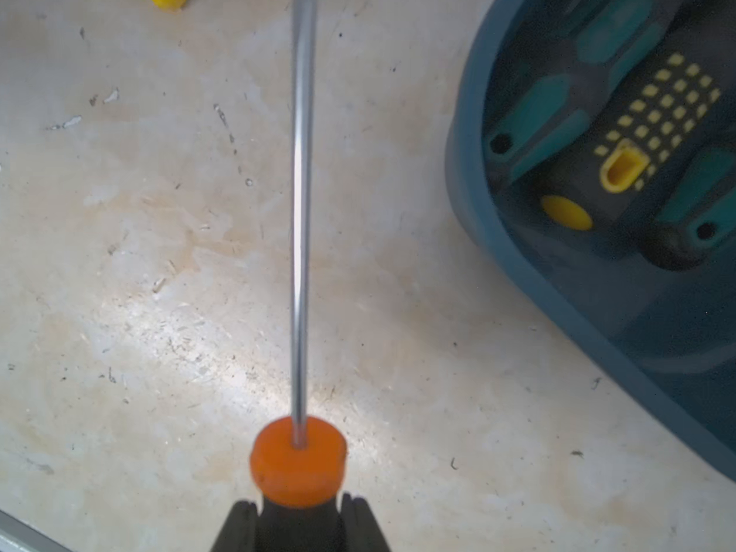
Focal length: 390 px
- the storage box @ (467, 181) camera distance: 4.1 in
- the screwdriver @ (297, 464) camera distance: 2.8 in
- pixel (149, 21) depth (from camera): 6.0 in
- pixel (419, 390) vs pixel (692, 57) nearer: Pixel (692, 57)
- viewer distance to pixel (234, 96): 6.2 in
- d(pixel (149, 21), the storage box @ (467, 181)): 5.8 in
